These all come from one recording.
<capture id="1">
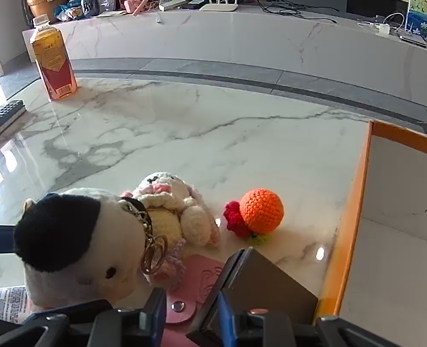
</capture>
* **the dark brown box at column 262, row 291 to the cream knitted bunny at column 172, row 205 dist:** 0.102 m.
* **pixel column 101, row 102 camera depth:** 0.565 m.
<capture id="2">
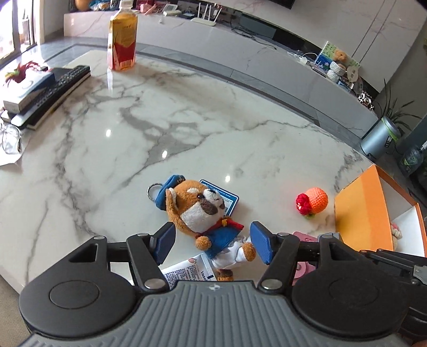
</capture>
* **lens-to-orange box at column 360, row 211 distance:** 0.245 m.
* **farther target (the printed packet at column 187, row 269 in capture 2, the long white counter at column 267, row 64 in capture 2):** The long white counter.
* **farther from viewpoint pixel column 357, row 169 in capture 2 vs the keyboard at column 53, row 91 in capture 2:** Pixel column 357, row 169 in capture 2.
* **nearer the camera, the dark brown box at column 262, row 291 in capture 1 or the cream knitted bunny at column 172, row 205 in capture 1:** The dark brown box.
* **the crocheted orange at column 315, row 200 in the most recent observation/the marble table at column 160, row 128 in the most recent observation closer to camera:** The crocheted orange.
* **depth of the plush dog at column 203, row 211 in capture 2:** 0.189 m.
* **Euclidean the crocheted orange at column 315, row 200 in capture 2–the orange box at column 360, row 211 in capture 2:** 0.084 m.
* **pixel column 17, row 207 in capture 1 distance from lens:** 0.363 m.
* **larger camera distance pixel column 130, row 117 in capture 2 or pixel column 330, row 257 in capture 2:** Pixel column 130, row 117 in capture 2.
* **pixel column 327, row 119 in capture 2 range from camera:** 1.469 m.
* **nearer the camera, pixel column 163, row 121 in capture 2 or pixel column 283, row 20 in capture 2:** Pixel column 163, row 121 in capture 2.
